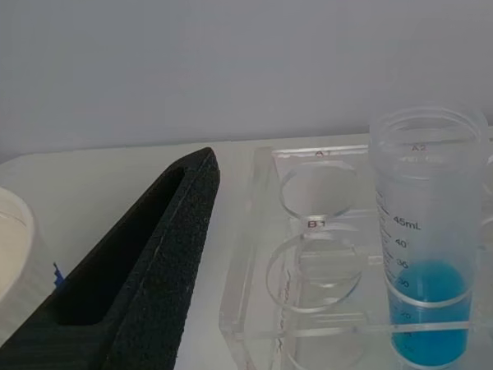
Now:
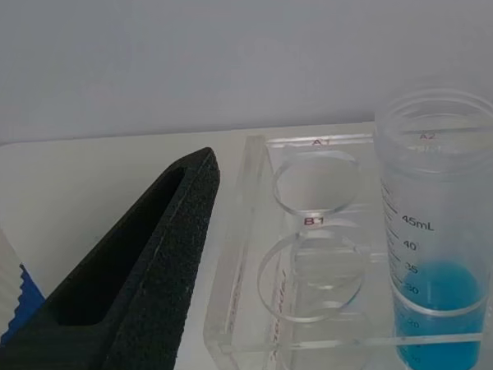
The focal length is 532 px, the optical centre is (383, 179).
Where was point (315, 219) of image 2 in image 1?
[317, 222]
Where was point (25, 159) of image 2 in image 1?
[43, 168]
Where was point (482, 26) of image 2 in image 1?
[470, 45]
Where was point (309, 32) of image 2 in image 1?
[310, 51]
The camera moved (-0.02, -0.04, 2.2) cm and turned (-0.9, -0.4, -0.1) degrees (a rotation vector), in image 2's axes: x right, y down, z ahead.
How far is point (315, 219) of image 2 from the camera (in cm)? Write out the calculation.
Same point in image 1: (317, 222)
Lens distortion: small
With the camera's turn undone = (317, 222) rotated by (0.9, 0.4, 0.1) degrees = (321, 213)
Disparity in x = 321 - 315 = 6 px, too small to triangulate
Depth by eye ≈ 25.2 cm
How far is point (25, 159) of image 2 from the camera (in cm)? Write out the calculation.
Same point in image 1: (43, 168)
Lens distortion: small
With the camera's turn undone = (43, 168) rotated by (0.9, 0.4, 0.1) degrees = (48, 159)
Disparity in x = 48 - 25 = 23 px
Pixels from centre = 48 - 383 = -335 px
Depth = (focal length × move right - pixels from centre × move ahead) / disparity = (532 × (-0.02) - (-335) × 2.2) / 23 = (-10.64 - (-737)) / 23 = 726.36 / 23 = 31.6 cm
